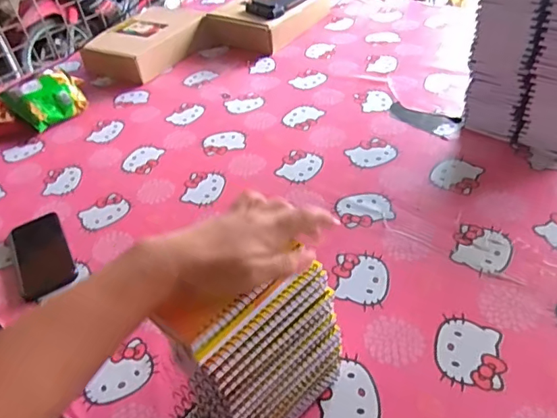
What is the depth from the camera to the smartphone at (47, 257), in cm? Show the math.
Edges: (26, 222), (51, 293)
Real size across the view ~ 11.6 cm
Size in the image = sqrt((51 - 26)**2 + (293 - 222)**2) = 75 px
Focal length ~ 490 px
Distance from the camera = focal length * real size / size in the image = 490 * 11.6 / 75 = 75.8 cm
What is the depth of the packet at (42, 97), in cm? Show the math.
Edges: (11, 113), (78, 80)
Real size across the view ~ 16.4 cm
Size in the image = sqrt((78 - 11)**2 + (113 - 80)**2) = 75 px
Distance from the camera = focal length * real size / size in the image = 490 * 16.4 / 75 = 107.1 cm
